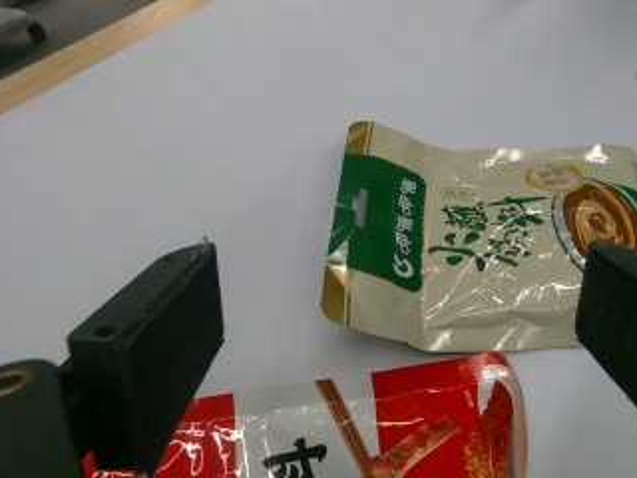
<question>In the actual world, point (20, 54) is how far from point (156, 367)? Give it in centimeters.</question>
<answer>Around 187.5 centimeters</answer>
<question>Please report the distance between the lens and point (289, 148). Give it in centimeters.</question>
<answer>Around 27.7 centimeters</answer>
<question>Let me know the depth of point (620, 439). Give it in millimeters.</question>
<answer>Around 161 millimeters</answer>
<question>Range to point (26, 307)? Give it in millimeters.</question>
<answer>Around 236 millimeters</answer>
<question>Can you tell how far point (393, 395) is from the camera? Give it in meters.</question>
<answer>Around 0.168 meters</answer>
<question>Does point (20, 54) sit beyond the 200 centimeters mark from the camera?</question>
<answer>No</answer>
